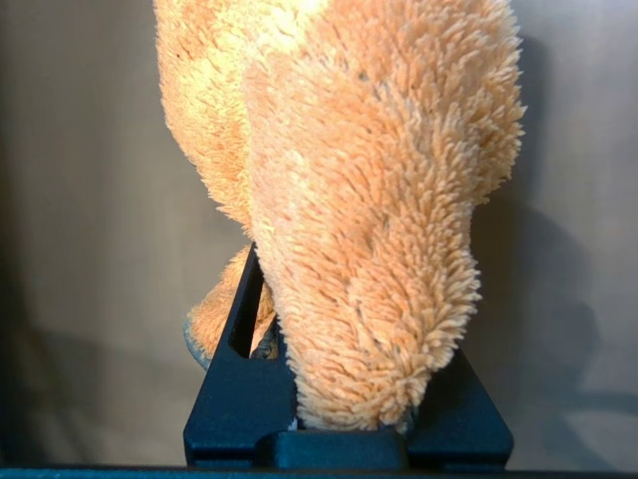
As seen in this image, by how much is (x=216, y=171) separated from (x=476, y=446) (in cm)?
7.3

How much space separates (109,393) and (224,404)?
16.1 cm

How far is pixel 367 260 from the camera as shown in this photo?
67mm

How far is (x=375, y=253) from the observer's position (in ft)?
0.221

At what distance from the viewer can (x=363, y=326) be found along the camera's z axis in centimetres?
6.7

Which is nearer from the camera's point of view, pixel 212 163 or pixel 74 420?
pixel 212 163

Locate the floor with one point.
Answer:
(60,199)

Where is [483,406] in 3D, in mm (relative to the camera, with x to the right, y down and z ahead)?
(28, 29, 74)

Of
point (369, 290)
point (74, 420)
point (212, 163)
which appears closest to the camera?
point (369, 290)

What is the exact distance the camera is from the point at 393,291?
0.219 ft

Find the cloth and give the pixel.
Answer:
[366,199]

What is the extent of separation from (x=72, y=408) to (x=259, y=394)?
0.189m

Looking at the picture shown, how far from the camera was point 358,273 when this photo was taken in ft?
0.220

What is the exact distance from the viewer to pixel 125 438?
20.4 cm

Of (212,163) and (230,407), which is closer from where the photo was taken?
(230,407)

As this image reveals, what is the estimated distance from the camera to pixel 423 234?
6.8 cm

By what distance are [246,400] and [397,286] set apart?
3.2cm

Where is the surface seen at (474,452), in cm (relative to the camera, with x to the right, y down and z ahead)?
(2.4, 3.3, 6.7)

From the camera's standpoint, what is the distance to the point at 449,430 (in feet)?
0.228
